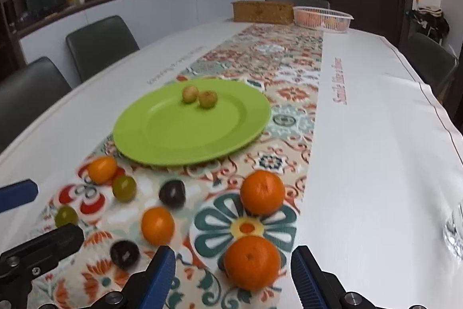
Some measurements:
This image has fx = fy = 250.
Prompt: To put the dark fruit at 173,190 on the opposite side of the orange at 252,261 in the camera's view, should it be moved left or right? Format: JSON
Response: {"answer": "right"}

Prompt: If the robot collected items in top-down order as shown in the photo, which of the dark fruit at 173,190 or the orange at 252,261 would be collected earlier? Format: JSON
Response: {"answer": "the dark fruit"}

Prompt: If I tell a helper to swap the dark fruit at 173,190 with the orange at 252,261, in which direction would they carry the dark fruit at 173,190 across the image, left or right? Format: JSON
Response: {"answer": "right"}

